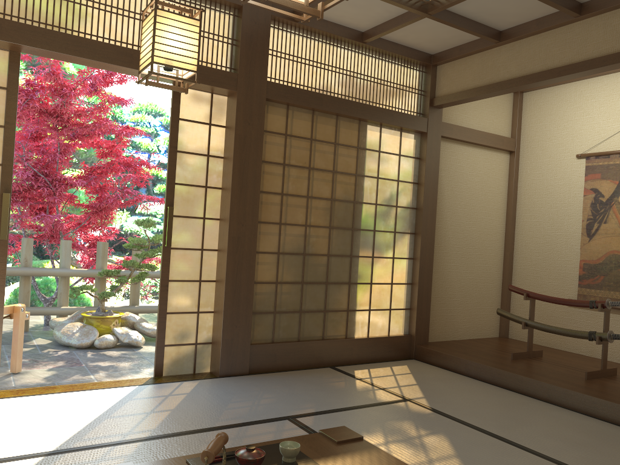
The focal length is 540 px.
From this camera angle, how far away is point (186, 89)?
8.45 feet

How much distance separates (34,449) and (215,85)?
8.84 ft

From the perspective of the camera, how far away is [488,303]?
5.94 m

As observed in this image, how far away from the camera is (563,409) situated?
3.87m

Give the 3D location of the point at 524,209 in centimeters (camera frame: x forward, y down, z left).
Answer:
(596, -26, -237)

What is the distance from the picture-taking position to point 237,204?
4202mm

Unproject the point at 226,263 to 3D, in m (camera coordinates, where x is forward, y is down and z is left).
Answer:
(4.17, 0.24, 0.65)

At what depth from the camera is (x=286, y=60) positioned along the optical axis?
4.51m

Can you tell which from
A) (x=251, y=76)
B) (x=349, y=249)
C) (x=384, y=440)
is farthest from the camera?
(x=349, y=249)

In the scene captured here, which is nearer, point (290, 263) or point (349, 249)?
point (290, 263)

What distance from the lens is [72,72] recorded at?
9.44 metres

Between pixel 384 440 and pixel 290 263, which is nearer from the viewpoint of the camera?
pixel 384 440

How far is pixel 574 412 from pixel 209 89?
142 inches

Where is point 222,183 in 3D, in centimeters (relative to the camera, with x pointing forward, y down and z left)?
(432, -39, 70)

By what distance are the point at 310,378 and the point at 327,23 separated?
117 inches

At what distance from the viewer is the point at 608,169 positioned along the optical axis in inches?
204

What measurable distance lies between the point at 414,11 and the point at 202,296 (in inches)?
109

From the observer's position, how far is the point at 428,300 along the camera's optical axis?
211 inches

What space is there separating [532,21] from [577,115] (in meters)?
1.56

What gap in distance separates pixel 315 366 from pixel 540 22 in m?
3.38

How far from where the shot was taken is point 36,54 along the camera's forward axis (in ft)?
11.7

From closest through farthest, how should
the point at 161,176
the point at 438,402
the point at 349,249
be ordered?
the point at 438,402 → the point at 349,249 → the point at 161,176

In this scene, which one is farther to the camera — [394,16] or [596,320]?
[596,320]
